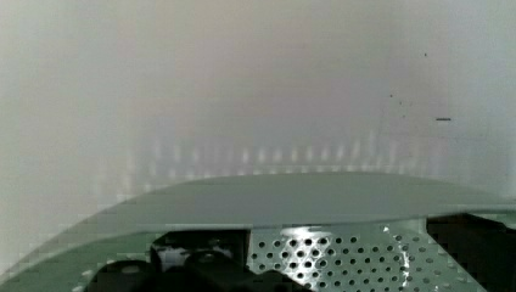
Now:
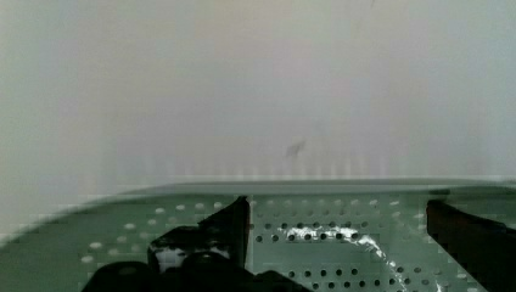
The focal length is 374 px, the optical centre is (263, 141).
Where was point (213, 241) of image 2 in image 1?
on the gripper
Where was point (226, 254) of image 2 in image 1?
on the gripper
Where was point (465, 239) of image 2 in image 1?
on the gripper
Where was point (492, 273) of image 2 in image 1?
on the gripper
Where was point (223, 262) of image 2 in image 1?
on the gripper
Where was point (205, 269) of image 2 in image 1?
on the gripper
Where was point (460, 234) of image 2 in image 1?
on the gripper
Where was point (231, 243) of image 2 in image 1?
on the gripper
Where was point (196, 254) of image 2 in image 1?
on the gripper
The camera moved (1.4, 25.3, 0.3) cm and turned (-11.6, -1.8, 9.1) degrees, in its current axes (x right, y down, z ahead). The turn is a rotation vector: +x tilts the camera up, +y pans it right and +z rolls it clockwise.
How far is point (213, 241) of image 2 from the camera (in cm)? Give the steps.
In image 1: it moves with the camera, so can't triangulate
Estimated depth ≈ 11.5 cm
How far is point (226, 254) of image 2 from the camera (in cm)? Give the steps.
In image 1: it moves with the camera, so can't triangulate
Estimated depth ≈ 10.8 cm
